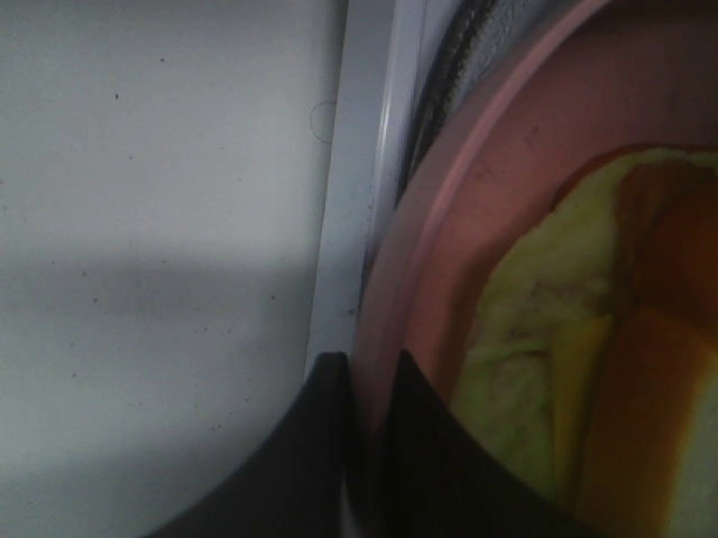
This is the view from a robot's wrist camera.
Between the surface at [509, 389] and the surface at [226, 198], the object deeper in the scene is the surface at [226, 198].
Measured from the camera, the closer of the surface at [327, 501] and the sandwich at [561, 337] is the surface at [327, 501].
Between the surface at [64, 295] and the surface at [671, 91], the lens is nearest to the surface at [671, 91].
